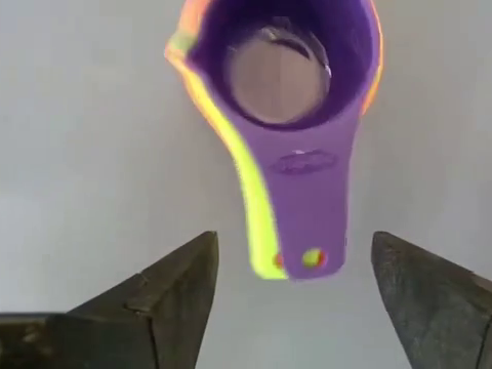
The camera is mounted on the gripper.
(1) From the camera's perspective, does the hand sit right or left of the green cup at pixel [260, 220]?
1. left
2. right
Solution: 2
(2) how far and which way, in camera directions (left/right, up/down, forward/back), is the purple cup at pixel [279, 71] from the green cup at pixel [260, 220]?
1. 0 inches right, 3 inches down, 2 inches forward
2. 0 inches right, 3 inches up, 2 inches forward
Solution: 2
